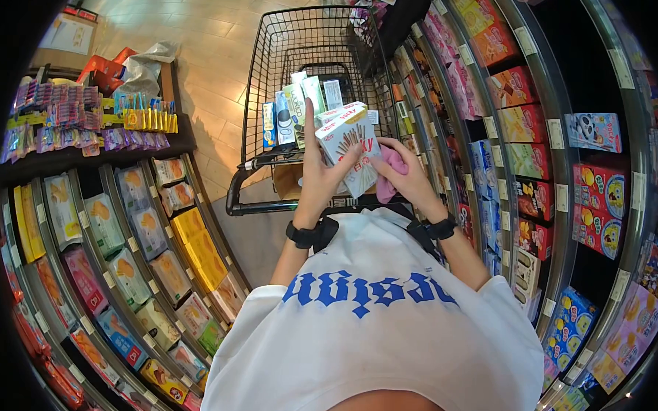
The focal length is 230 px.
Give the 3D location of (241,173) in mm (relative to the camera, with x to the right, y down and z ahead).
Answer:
(-231, -84, 560)

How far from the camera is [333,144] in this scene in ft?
1.053

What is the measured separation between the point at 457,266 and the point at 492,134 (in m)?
0.427

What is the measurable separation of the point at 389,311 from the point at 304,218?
0.196 meters

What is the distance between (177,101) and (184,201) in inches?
29.79

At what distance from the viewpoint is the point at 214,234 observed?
4.651 feet

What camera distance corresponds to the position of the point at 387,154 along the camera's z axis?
1.222 feet

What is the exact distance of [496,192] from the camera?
590mm

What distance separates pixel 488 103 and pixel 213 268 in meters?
1.616

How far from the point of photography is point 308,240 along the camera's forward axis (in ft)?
1.242

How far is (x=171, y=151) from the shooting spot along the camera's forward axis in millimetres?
1157

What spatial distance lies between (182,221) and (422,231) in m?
1.298

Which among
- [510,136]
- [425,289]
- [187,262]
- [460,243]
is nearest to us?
[425,289]

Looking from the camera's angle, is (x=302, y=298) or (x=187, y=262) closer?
(x=302, y=298)

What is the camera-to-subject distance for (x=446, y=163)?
0.893m

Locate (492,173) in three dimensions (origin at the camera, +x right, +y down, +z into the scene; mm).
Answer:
(524, -108, 582)

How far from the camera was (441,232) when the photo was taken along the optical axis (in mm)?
380

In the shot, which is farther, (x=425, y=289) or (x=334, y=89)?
(x=334, y=89)

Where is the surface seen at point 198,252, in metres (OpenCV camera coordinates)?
(-0.810, 0.278, 1.201)

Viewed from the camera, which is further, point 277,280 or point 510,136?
point 510,136

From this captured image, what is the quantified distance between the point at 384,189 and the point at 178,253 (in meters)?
1.183

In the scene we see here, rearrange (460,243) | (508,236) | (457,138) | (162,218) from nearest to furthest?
(460,243), (508,236), (457,138), (162,218)

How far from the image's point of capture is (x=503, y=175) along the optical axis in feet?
1.730
